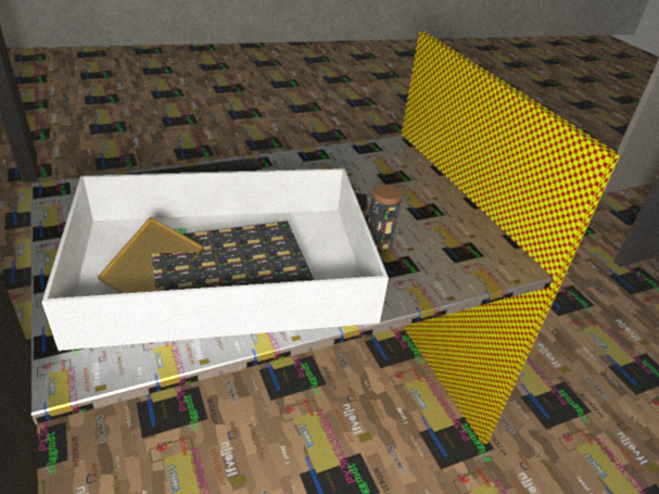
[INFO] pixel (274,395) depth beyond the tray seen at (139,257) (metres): 0.63
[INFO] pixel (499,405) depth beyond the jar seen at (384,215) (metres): 0.32
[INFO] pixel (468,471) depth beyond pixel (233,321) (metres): 0.56
